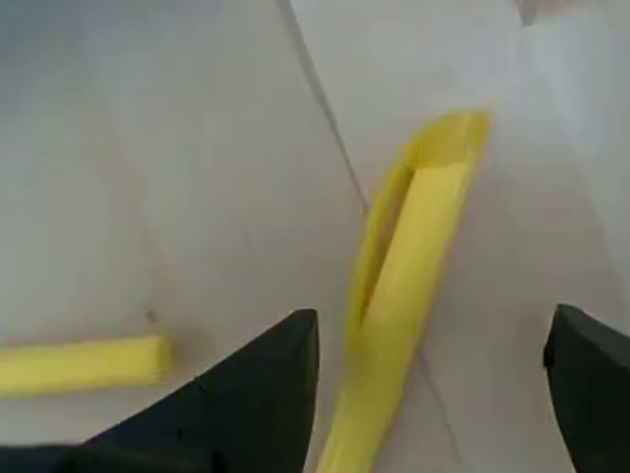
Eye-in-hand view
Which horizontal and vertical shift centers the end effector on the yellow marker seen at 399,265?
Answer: 0.3 inches to the left, 0.5 inches up
